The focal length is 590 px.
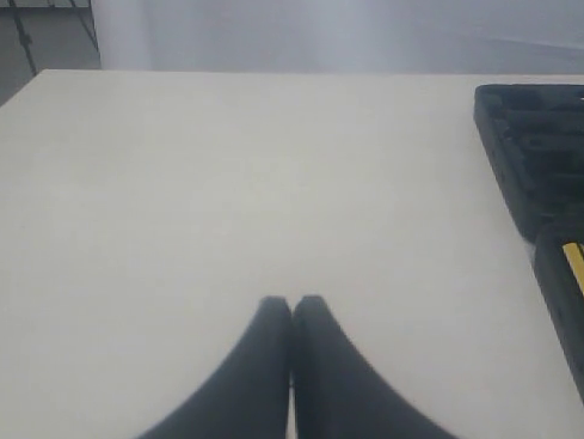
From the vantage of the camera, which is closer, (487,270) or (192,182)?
(487,270)

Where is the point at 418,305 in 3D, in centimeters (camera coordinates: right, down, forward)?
(7.8, 5.3, 36.5)

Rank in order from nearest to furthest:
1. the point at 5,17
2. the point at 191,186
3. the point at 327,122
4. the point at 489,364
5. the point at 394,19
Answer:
the point at 489,364
the point at 191,186
the point at 327,122
the point at 394,19
the point at 5,17

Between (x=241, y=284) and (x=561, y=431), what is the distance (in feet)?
0.653

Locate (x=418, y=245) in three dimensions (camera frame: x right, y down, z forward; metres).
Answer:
(0.089, 0.018, 0.413)

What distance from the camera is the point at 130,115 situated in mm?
593

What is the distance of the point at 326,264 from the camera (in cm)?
39.9

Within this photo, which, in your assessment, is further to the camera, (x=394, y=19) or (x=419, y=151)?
(x=394, y=19)

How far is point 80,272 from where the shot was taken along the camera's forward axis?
404 mm

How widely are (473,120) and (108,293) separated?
1.221 ft

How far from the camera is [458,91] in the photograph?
618 millimetres

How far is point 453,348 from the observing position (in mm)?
337

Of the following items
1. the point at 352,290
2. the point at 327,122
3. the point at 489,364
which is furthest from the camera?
the point at 327,122

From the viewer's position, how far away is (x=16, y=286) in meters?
0.395

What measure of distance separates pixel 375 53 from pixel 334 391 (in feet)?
2.715

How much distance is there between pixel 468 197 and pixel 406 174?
57mm

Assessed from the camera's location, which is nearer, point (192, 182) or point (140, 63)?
point (192, 182)

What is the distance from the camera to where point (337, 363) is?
3.43 inches

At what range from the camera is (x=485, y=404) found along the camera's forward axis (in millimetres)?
306

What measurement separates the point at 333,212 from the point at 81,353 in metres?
0.202

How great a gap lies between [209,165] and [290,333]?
0.424 meters

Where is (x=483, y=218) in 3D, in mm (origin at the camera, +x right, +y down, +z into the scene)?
(141, -1, 435)

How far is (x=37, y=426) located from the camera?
0.310 m
